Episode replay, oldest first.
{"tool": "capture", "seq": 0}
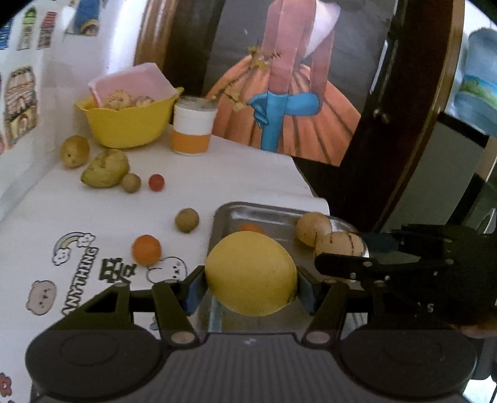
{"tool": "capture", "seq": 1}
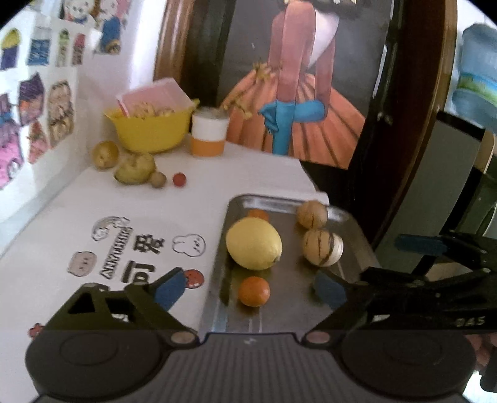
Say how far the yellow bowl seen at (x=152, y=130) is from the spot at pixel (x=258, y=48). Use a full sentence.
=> The actual distance between the yellow bowl seen at (x=152, y=130) and the spot at pixel (x=258, y=48) is close to 0.515 meters.
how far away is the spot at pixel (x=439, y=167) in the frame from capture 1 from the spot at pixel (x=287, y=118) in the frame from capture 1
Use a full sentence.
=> Between the spot at pixel (x=287, y=118) in the frame from capture 1 and the spot at pixel (x=439, y=167) in the frame from capture 1, the distance is 0.576 meters.
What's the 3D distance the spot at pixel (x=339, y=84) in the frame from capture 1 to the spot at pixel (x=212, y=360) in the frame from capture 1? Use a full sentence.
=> The Euclidean distance from the spot at pixel (x=339, y=84) in the frame from capture 1 to the spot at pixel (x=212, y=360) in the frame from capture 1 measures 0.919 meters.
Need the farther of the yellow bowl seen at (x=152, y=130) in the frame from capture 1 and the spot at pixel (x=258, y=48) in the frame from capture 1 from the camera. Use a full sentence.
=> When the yellow bowl seen at (x=152, y=130) in the frame from capture 1 and the spot at pixel (x=258, y=48) in the frame from capture 1 are compared by camera distance, the farther is the spot at pixel (x=258, y=48) in the frame from capture 1.
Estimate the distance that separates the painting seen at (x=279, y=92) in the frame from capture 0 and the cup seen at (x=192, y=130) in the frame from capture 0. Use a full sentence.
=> distance from the painting seen at (x=279, y=92) in the frame from capture 0 to the cup seen at (x=192, y=130) in the frame from capture 0 is roughly 0.443 meters
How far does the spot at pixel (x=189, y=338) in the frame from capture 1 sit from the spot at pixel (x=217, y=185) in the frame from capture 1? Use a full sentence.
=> The spot at pixel (x=189, y=338) in the frame from capture 1 lies at a distance from the spot at pixel (x=217, y=185) in the frame from capture 1 of about 0.354 meters.
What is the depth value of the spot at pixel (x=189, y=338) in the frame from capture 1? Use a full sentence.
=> From the lens, the spot at pixel (x=189, y=338) in the frame from capture 1 is about 0.058 meters away.
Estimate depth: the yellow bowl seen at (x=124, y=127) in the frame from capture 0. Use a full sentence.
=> The estimated depth of the yellow bowl seen at (x=124, y=127) in the frame from capture 0 from the camera is 0.326 meters.
